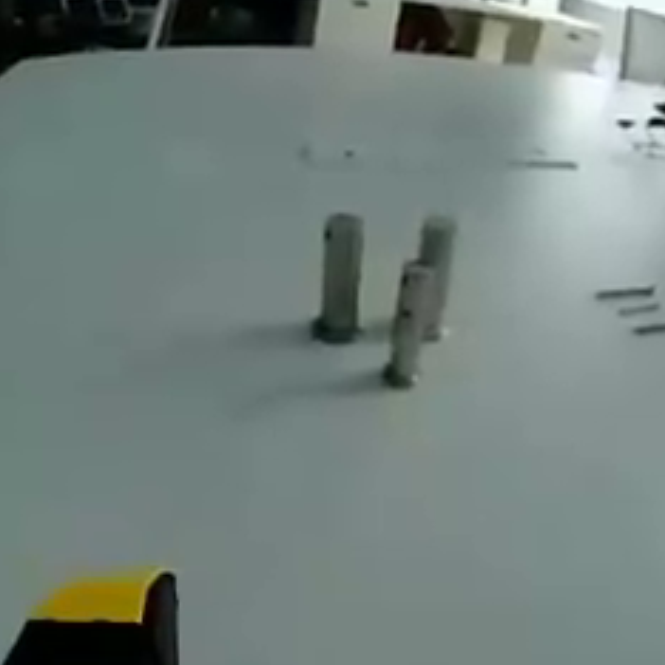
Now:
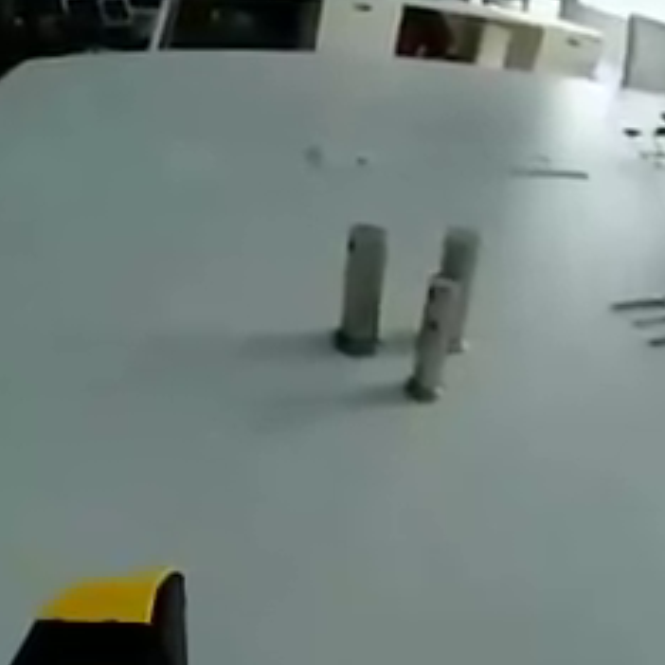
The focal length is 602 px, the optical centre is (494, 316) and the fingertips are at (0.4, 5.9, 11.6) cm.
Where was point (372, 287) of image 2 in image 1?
[350, 275]
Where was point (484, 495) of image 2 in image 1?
[463, 483]
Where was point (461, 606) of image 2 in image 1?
[439, 594]
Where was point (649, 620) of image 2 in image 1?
[634, 609]
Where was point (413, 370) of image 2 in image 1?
[390, 358]
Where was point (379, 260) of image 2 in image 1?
[355, 248]
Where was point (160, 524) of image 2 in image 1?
[147, 516]
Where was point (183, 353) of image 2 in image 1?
[168, 346]
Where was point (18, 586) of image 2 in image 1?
[10, 586]
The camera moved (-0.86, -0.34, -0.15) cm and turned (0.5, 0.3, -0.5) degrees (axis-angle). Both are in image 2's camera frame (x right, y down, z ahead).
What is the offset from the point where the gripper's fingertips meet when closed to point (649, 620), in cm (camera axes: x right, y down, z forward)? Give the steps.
Same point in image 1: (634, 609)
Lens distortion: too large to triangulate
Estimated depth ~ 20.6 cm
Right of the camera ~ 6.0 cm
Down from the camera ~ 11.8 cm
From the fingertips = (right, down, depth) - fingertips = (6.0, 11.8, 20.6) - (0.4, 5.9, 11.6) = (5.6, 5.9, 9.0) cm
Between the fingers? no
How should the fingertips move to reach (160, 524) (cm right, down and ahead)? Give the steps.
Same point in image 1: (147, 516)
Lens distortion: too large to triangulate
Estimated depth ~ 19.3 cm
Right of the camera ~ -12.7 cm
Down from the camera ~ 7.9 cm
From the fingertips = (right, down, depth) - fingertips = (-12.7, 7.9, 19.3) - (0.4, 5.9, 11.6) = (-13.1, 2.0, 7.7) cm
Between the fingers? no
